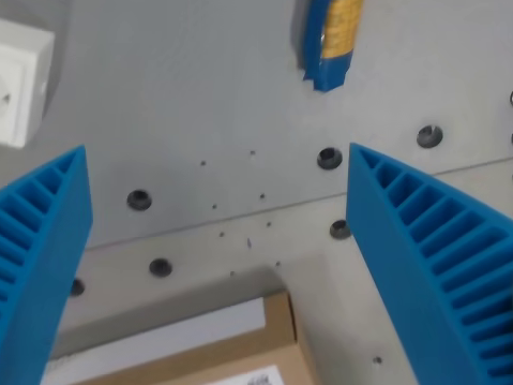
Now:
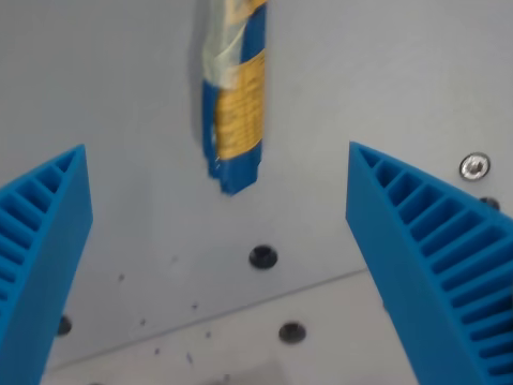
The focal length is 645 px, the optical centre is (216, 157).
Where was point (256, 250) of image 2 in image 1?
[323, 152]
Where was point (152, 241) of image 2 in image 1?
[236, 133]
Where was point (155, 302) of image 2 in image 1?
[228, 190]
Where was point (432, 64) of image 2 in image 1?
out of view
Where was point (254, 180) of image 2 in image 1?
[341, 83]
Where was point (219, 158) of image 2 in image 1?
[322, 56]
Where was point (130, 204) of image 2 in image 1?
[223, 97]
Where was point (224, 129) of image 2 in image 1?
[331, 30]
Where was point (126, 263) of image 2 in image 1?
[210, 150]
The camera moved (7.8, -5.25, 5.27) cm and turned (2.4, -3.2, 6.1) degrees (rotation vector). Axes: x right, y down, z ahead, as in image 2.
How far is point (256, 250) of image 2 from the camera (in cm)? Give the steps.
Match in image 1: (323, 152)
Lens distortion: small
With the camera's turn undone = (323, 152) rotated by (-2.4, 3.2, -6.1) degrees = (361, 166)
Parallax in x = 361 - 256 = 105 px
Pixels from centre = 361 - 216 = 145 px
Depth = (focal length × move right - pixels from centre × move ahead) / parallax = (645 × 7.8 - 145 × 5.27) / 105 = (5031 - 764.15) / 105 = 4266.85 / 105 = 40.6 cm
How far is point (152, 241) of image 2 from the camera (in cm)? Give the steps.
Match in image 1: (236, 133)
Lens distortion: small
With the camera's turn undone = (236, 133) rotated by (-2.4, 3.2, -6.1) degrees = (271, 156)
Parallax in x = 271 - 152 = 119 px
Pixels from centre = 271 - 216 = 55 px
Depth = (focal length × move right - pixels from centre × move ahead) / parallax = (645 × 7.8 - 55 × 5.27) / 119 = (5031 - 289.85) / 119 = 4741.15 / 119 = 39.8 cm
